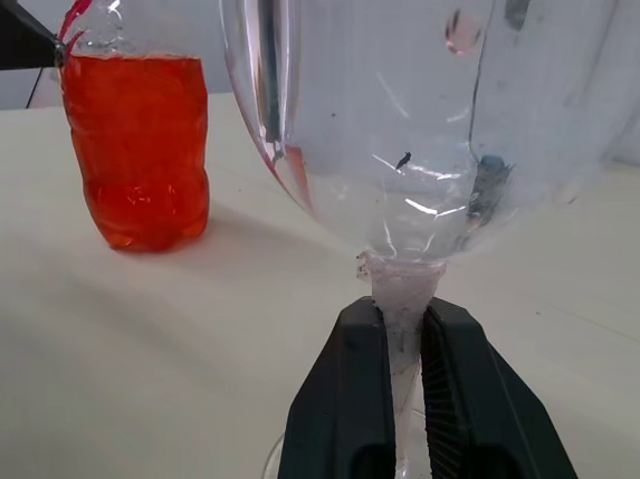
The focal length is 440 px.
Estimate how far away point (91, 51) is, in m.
0.196
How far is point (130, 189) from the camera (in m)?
0.228
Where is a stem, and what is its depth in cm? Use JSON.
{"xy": [403, 285], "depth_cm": 8.4}
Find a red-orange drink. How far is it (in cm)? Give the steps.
Position in the image: (137, 116)
Opposite edges: (134, 58), (136, 251)
Span in the image = √((136 - 134)² + (251 - 58)²) = 193 px
Physical span ≈ 9.8 cm
Depth = focal length × physical span / span in the image = 440 × 9.8 / 193 = 22.3 cm
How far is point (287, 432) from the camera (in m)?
0.061
